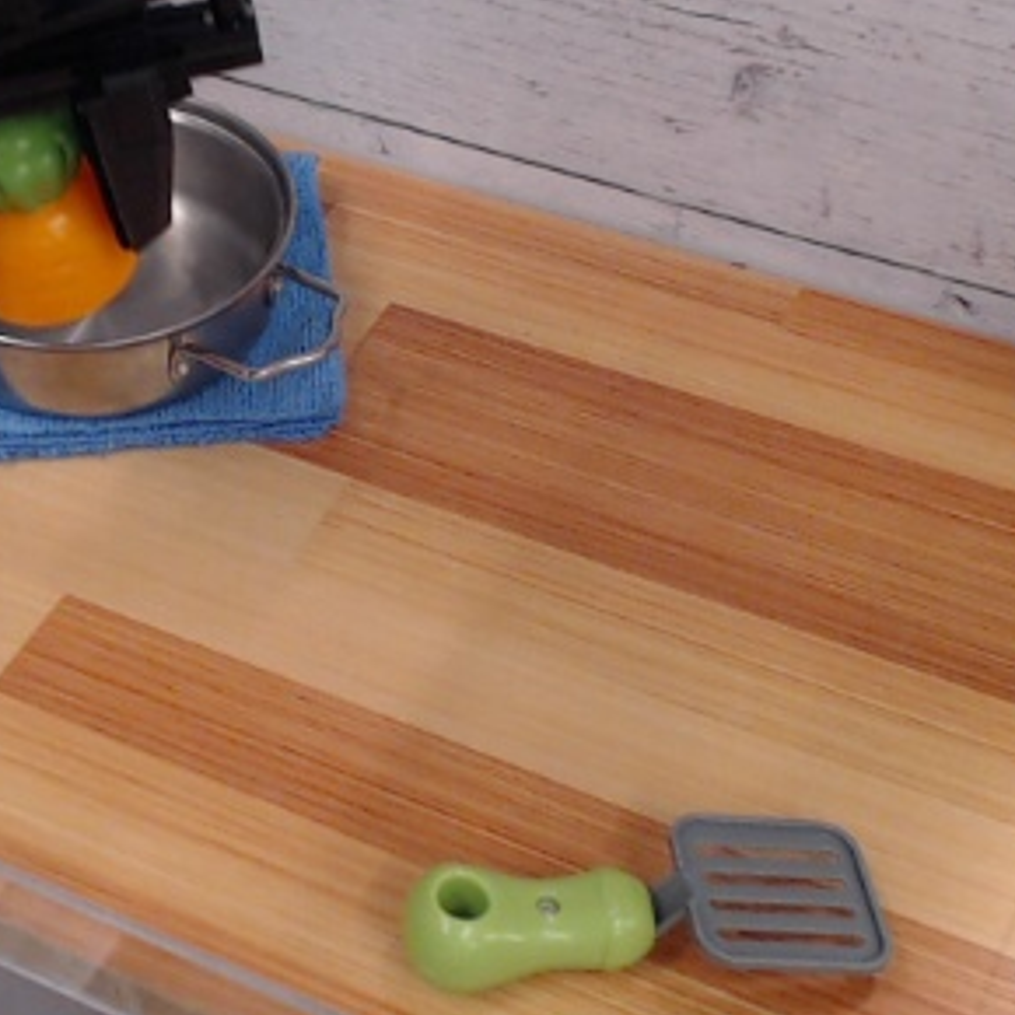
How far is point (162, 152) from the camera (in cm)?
40.3
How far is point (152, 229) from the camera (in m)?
0.424
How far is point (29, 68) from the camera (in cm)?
39.4
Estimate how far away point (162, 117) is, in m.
0.395
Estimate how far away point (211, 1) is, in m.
0.390
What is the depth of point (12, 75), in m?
0.393
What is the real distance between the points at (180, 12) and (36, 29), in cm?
3.4
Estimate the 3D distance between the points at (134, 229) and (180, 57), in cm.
4.1
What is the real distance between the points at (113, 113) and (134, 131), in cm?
0.7
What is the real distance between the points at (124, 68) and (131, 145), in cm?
1.7
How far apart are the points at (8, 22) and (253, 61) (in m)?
0.051
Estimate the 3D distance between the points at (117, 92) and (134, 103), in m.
0.004
